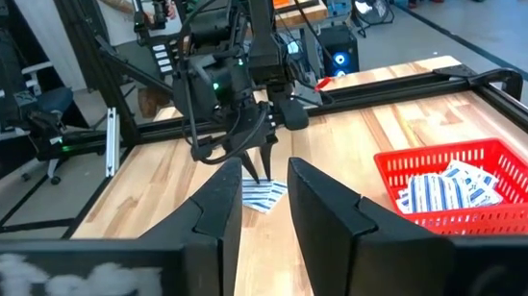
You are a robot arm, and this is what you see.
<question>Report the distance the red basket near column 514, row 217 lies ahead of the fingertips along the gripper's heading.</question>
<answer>17cm.</answer>
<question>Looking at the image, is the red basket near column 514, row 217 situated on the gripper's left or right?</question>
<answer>Right.</answer>
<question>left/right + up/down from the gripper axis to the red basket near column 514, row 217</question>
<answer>27cm right / 15cm down.</answer>
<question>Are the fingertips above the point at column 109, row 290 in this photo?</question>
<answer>Yes.</answer>
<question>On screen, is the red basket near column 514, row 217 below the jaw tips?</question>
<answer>Yes.</answer>
